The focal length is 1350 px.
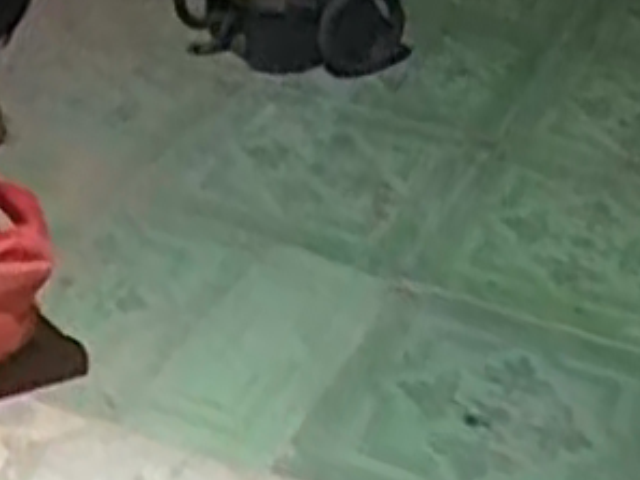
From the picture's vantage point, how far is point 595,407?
1522 millimetres

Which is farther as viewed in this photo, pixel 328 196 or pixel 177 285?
pixel 328 196

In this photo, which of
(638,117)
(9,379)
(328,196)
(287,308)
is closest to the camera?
(9,379)

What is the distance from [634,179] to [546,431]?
0.550 meters

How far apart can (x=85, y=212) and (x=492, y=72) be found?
0.716 metres

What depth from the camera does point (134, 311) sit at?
1605mm

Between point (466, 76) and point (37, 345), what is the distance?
2.874 feet

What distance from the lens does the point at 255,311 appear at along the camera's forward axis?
163.6cm

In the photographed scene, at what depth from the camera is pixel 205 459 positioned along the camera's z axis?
1.435 metres

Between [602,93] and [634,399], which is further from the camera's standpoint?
[602,93]

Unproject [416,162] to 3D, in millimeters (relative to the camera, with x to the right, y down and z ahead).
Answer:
(140, -112, 1952)

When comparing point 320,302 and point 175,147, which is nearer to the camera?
point 320,302

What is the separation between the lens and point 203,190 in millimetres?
1852

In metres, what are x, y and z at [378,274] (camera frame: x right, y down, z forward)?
(0.075, 0.044, 1.741)

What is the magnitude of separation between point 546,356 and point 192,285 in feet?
1.425

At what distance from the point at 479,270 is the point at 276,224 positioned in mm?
279

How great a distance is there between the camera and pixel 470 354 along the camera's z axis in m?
1.590

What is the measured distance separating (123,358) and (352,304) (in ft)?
0.979

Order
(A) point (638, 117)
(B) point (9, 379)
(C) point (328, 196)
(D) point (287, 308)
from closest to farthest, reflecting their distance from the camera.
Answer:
(B) point (9, 379), (D) point (287, 308), (C) point (328, 196), (A) point (638, 117)

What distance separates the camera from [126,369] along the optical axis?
60.03 inches

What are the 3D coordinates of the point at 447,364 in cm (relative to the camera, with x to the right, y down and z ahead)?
(14.8, 14.6, 156.9)

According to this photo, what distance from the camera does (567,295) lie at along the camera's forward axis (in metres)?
1.693

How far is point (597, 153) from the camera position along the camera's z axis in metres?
1.962
